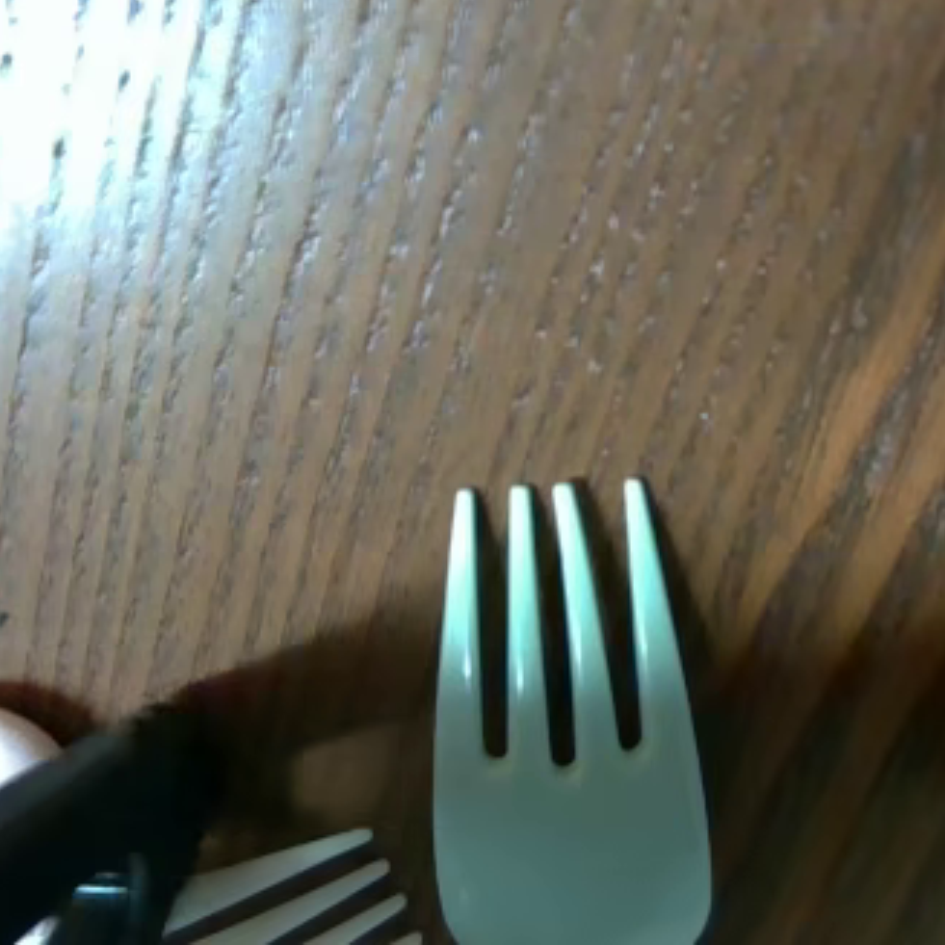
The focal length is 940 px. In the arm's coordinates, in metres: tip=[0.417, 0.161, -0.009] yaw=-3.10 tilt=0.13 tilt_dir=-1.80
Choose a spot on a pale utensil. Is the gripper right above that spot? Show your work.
Pale utensil: at (570, 845)
Spot straight below the gripper: (579, 757)
Gap right in the picture: about 0.000 m
Gap up in the picture: about -0.008 m
Picture right, in the arm's axes = (cos(yaw), sin(yaw)) = (cos(-3.10), sin(-3.10)) = (-0.999, -0.042)
Picture up, in the arm's axes = (-sin(yaw), cos(yaw)) = (0.042, -0.999)
Move = gap right * picture right + gap up * picture up = 0.000 * (-0.999, -0.042) + (-0.008) * (0.042, -0.999) = (0.000, 0.008) m
New position = tip + move = (0.417, 0.161) + (0.000, 0.008) = (0.417, 0.169) m
Distance to move = sqrt(0.000^2 + 0.008^2) = 0.008 m
Lined up (within 0.02 m)? 0.008 < 0.02, so yes
